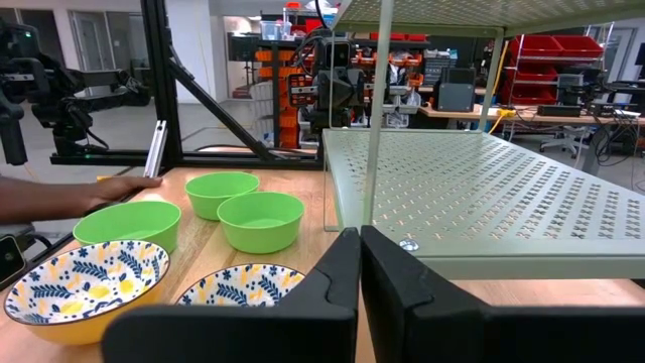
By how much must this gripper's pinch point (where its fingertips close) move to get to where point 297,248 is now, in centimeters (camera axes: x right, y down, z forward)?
(-4.7, 7.3, 33.6)

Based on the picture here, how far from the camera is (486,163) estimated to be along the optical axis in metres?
0.315

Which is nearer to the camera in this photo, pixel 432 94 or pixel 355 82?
pixel 355 82

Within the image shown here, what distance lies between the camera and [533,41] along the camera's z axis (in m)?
4.190

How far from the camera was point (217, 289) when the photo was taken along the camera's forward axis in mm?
287

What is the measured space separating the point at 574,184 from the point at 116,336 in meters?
0.324

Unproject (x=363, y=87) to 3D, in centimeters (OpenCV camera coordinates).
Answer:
(6.5, -15.8, 54.3)

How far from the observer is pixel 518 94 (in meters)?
4.206

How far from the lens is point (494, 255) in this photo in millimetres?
163

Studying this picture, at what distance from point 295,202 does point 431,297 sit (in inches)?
16.96

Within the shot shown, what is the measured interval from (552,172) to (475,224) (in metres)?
0.156

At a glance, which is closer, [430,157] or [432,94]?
[430,157]

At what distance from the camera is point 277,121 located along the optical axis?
8.985 feet

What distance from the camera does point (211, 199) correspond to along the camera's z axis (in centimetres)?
49.1

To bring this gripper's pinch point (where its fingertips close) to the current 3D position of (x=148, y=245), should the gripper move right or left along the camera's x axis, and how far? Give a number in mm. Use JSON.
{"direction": "left", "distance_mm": 194}

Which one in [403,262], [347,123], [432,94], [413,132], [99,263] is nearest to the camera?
[403,262]

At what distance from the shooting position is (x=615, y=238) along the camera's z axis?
0.594 feet

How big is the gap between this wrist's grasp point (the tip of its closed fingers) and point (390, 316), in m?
0.041

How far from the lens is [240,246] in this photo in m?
0.427

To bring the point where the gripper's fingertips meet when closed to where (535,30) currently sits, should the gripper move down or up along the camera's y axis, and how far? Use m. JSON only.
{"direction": "up", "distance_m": 0.177}

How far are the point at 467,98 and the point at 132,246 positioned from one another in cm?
236.6

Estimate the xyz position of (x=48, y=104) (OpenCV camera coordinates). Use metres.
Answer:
(-0.525, -0.147, 0.610)

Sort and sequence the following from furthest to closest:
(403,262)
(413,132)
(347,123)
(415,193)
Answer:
(347,123)
(413,132)
(415,193)
(403,262)

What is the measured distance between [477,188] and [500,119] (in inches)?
88.60

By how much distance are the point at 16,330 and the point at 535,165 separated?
0.517 m

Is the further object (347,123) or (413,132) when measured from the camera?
(347,123)

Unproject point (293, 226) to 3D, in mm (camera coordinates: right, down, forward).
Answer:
(-41, 59, 431)
